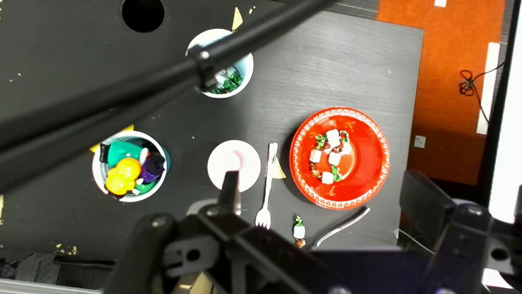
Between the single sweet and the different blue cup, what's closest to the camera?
The different blue cup.
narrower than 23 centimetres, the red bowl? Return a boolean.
True
